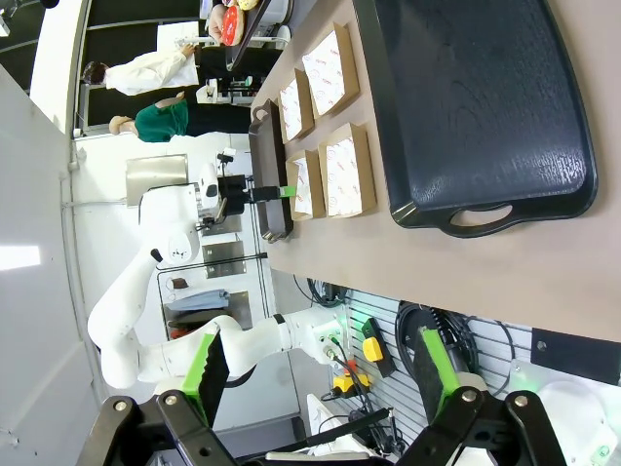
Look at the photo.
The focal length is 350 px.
Give me the direct distance from pixel (463,43) to pixel (169,217). [cm] Round it. Just the number. -> 63
Please tell me the depth of pixel (195,122) as seen from the camera. [cm] Round it. Just the number. -> 268
what depth is pixel (169,217) at
[cm] Round it. Just the number. -> 71
what is distance of pixel (181,424) to the camera
[cm] Round it. Just the number. -> 8
Would pixel (463,43) be more than 50 centimetres from the camera in this shot? -> nope
Need to know if pixel (485,216) is further from the camera than pixel (404,434). -> nope
Say the depth of pixel (455,29). [cm] Round it. Just the number. -> 32
